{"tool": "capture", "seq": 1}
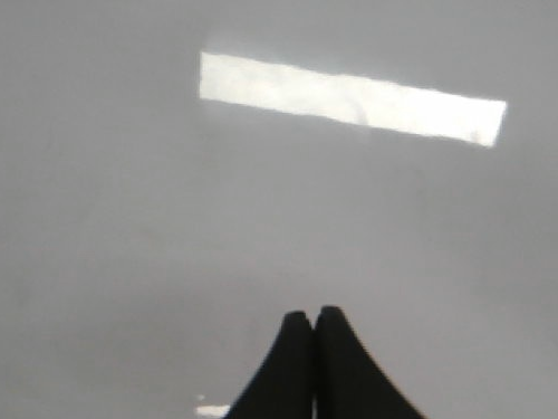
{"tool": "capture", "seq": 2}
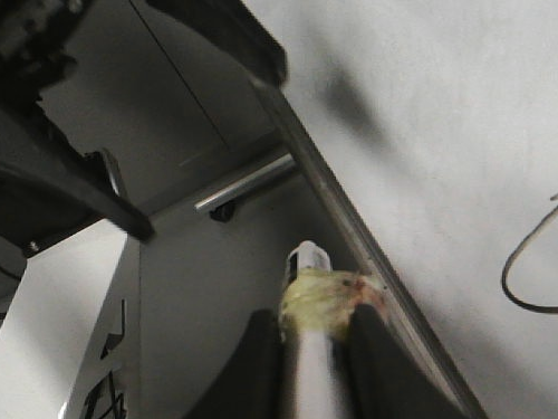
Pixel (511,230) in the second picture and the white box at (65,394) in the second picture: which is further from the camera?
the white box at (65,394) in the second picture
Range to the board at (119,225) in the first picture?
19.6 cm
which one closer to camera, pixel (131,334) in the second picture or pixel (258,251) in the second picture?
pixel (131,334) in the second picture
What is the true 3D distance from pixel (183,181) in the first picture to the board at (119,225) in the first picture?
2.7 cm
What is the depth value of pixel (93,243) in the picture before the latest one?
19.4 cm
